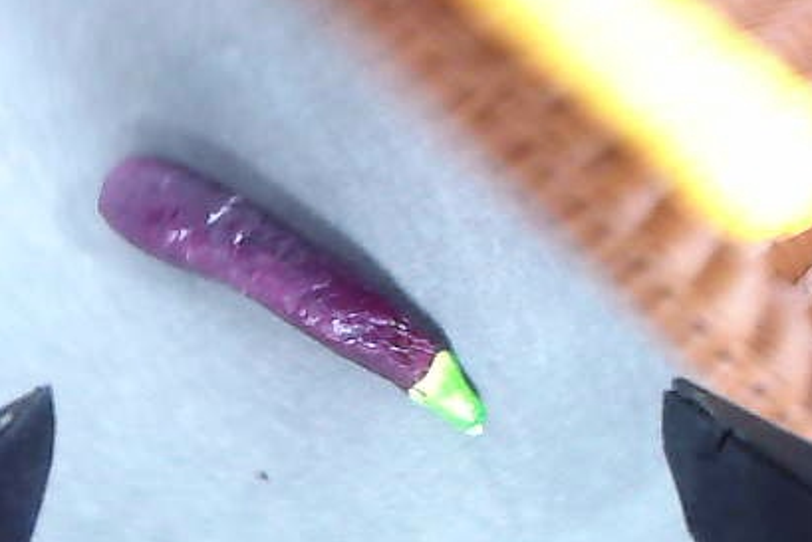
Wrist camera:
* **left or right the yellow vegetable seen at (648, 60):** right
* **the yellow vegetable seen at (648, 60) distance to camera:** 0.270 m
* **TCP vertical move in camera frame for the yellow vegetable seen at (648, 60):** up
